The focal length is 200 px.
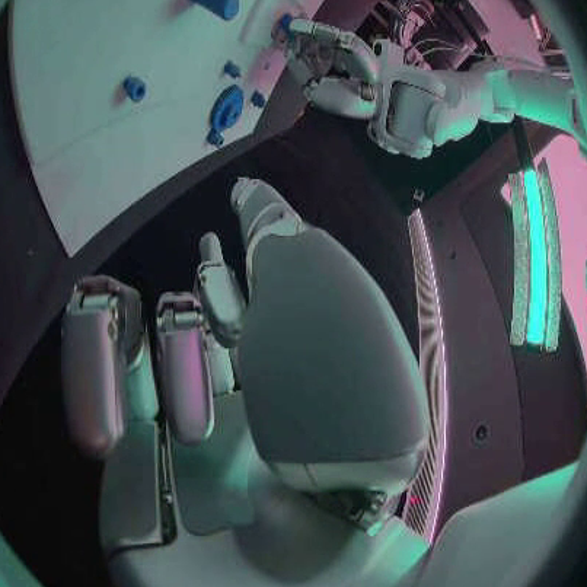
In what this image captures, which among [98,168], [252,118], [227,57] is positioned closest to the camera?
[98,168]

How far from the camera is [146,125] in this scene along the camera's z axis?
119mm

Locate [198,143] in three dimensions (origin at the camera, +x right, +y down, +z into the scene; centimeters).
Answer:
(-13.3, -17.3, 22.5)

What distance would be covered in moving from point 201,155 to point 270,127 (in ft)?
0.95

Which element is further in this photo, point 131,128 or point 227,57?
point 227,57

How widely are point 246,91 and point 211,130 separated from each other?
0.08m

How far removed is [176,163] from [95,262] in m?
0.16

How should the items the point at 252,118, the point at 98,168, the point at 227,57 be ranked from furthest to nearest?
the point at 252,118
the point at 227,57
the point at 98,168

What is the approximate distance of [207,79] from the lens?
14.7 centimetres

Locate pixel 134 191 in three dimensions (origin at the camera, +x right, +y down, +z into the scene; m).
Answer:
(-0.182, -0.093, 0.165)

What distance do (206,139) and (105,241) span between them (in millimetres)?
186

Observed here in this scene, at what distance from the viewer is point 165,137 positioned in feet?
0.51

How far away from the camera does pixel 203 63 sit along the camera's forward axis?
123 mm

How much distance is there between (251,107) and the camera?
282 millimetres

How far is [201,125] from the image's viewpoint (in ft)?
0.66

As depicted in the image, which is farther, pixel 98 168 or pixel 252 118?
pixel 252 118

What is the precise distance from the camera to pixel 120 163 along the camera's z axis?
0.385 feet

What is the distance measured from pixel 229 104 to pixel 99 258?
0.801 feet

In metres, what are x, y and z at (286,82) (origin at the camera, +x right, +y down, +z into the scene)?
(-0.003, -0.360, 0.322)

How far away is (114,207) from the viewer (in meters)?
0.15

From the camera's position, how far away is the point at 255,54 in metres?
0.18

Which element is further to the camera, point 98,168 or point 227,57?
point 227,57

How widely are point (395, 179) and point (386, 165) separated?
195mm
